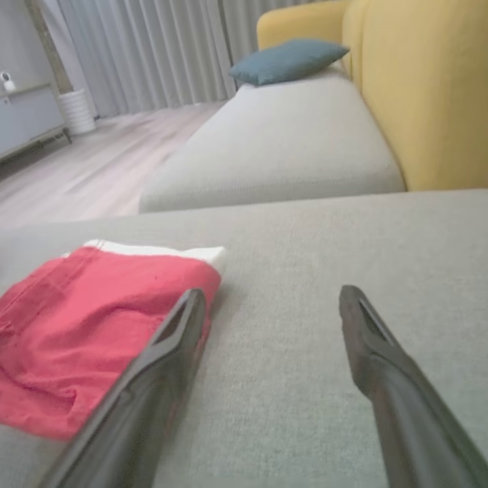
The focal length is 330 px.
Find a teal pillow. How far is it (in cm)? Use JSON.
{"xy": [298, 58], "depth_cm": 154.5}
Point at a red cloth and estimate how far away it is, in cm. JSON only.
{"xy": [48, 350], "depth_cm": 22.8}
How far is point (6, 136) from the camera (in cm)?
229.9
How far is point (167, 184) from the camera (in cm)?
71.0
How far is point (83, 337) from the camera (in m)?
0.234
